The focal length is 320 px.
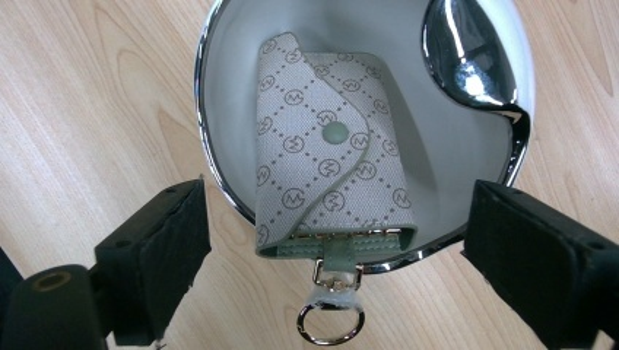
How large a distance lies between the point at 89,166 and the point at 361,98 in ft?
0.56

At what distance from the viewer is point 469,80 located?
95 millimetres

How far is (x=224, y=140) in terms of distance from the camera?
141mm

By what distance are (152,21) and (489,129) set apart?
0.20 metres

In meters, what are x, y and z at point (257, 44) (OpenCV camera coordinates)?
(-0.026, -0.065, 0.158)

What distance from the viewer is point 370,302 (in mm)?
224

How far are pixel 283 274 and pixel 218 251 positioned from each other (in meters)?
0.05

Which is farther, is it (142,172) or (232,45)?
(142,172)

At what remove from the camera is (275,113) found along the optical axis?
5.42 inches

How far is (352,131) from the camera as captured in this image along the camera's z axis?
130mm

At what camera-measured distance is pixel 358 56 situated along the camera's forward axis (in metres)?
0.17

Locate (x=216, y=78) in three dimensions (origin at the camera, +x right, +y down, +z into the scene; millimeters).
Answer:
(-39, -41, 135)

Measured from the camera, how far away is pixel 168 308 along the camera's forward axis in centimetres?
7.3

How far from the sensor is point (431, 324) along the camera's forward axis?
0.23 metres

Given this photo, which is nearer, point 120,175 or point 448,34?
point 448,34

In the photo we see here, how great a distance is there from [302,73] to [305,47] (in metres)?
0.03

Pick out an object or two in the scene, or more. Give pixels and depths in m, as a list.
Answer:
- white dish (234, 44): 0.140 m
- patterned key pouch (329, 168): 0.123 m
